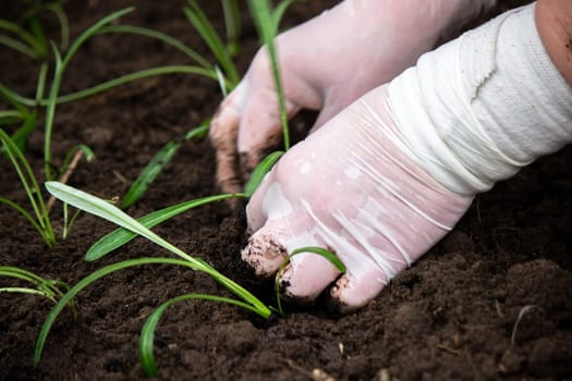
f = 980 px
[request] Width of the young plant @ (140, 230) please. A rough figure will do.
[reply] 15cm
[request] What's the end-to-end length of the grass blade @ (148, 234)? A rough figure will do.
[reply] 15cm
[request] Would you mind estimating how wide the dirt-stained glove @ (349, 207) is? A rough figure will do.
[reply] 9cm
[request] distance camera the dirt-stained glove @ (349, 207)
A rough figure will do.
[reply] 58cm
